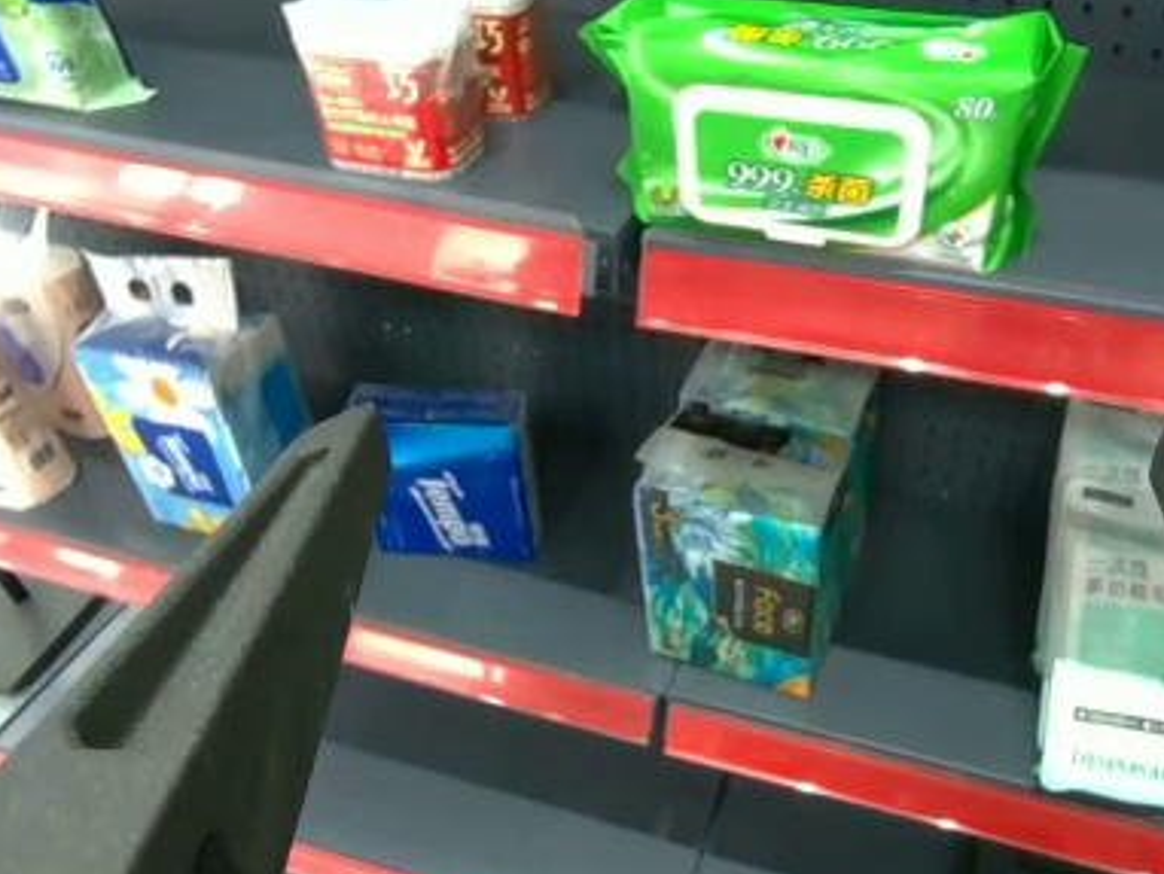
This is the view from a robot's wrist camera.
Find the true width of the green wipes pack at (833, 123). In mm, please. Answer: 104 mm.
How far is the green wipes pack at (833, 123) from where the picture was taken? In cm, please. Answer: 42.4 cm.
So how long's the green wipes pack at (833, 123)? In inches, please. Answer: 7.2 in.
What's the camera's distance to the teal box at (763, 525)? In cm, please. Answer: 63.8 cm.
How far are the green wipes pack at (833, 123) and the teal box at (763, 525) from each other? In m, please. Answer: 0.279 m.
